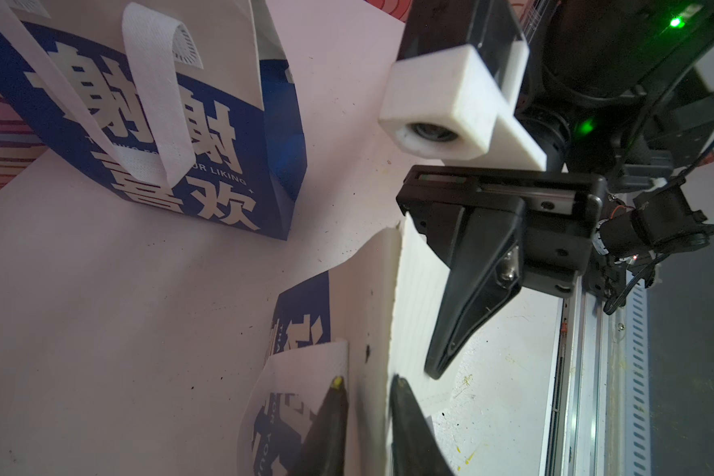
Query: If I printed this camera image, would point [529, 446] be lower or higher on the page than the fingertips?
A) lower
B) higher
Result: A
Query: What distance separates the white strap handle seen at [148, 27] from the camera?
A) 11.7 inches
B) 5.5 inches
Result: B
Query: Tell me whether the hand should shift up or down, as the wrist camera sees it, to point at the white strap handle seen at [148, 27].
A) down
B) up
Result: B
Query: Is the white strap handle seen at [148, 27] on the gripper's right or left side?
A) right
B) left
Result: B
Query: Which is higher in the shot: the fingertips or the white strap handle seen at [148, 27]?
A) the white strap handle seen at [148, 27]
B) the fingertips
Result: A
